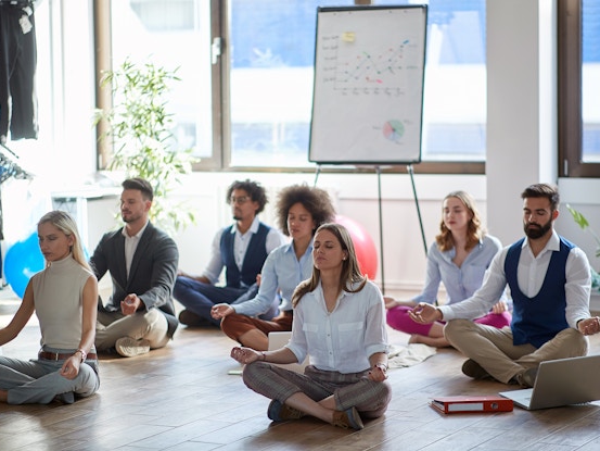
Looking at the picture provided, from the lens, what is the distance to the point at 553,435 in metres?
3.85

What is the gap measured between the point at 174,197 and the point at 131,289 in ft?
8.98

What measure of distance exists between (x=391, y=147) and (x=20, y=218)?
2609 millimetres

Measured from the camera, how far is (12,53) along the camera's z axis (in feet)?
23.2

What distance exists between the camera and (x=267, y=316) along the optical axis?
5932 millimetres

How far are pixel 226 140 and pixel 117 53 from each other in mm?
1120

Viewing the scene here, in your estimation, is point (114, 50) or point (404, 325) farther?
point (114, 50)

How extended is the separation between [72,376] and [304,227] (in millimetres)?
1511

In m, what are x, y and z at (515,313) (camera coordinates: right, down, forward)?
(0.98, 0.40, 4.93)

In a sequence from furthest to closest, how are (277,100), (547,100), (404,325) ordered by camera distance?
(277,100) > (547,100) > (404,325)

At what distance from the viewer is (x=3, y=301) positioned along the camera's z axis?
24.7 feet

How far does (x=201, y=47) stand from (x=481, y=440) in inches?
206

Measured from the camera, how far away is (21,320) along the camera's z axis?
14.8 ft

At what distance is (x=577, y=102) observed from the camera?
7.02m

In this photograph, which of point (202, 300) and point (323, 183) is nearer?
point (202, 300)

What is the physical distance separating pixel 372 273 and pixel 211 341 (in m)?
1.65

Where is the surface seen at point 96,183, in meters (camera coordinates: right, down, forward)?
(-1.57, -0.33, 8.44)

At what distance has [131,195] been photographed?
18.6 ft

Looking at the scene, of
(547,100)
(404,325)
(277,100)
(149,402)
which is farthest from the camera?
(277,100)

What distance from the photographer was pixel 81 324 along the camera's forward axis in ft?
14.9

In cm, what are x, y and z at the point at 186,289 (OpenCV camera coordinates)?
(-66, 37, 639)

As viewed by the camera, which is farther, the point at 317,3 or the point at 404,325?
the point at 317,3

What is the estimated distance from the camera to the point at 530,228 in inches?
186
